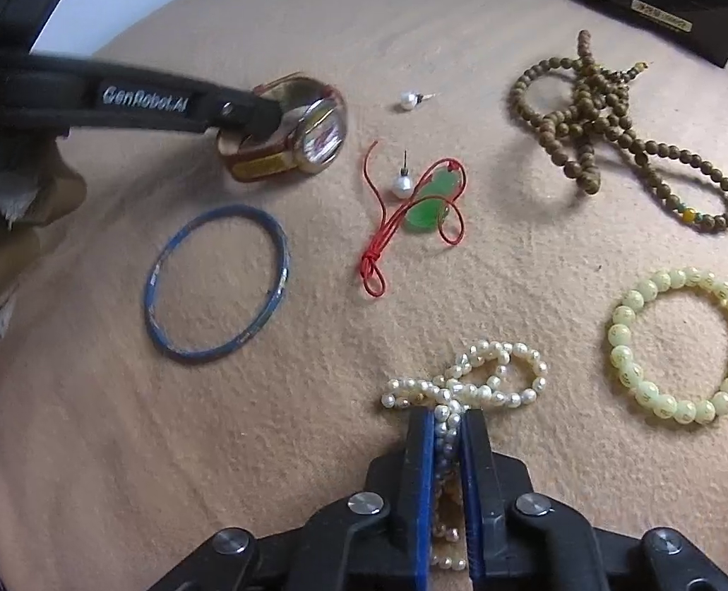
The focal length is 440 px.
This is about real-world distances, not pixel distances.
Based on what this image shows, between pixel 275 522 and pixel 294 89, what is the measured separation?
182 mm

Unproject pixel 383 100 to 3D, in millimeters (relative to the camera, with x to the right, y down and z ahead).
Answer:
(7, -99, 206)

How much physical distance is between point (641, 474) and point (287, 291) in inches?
5.41

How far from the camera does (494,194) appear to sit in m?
0.16

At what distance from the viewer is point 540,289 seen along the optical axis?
141mm

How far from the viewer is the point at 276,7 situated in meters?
0.29

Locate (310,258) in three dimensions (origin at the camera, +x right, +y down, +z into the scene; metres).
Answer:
(-0.021, -0.014, 0.166)

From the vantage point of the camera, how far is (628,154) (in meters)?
0.16

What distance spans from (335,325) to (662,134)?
0.18 meters

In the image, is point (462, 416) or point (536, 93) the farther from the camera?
point (536, 93)

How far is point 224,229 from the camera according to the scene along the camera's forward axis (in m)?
0.18

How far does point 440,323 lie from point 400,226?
0.143 feet

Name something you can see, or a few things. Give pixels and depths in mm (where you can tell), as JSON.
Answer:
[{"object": "brown bead strand", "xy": [604, 126]}, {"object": "blue bangle", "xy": [217, 283]}, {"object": "pearl necklace", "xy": [470, 375]}, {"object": "green pendant", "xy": [428, 209], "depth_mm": 165}, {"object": "yellow bead bracelet", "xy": [678, 347]}]

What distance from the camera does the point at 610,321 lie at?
130mm

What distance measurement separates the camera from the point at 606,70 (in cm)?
19.1

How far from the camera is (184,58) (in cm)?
28.0

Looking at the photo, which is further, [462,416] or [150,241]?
[150,241]

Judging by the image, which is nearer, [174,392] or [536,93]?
[174,392]
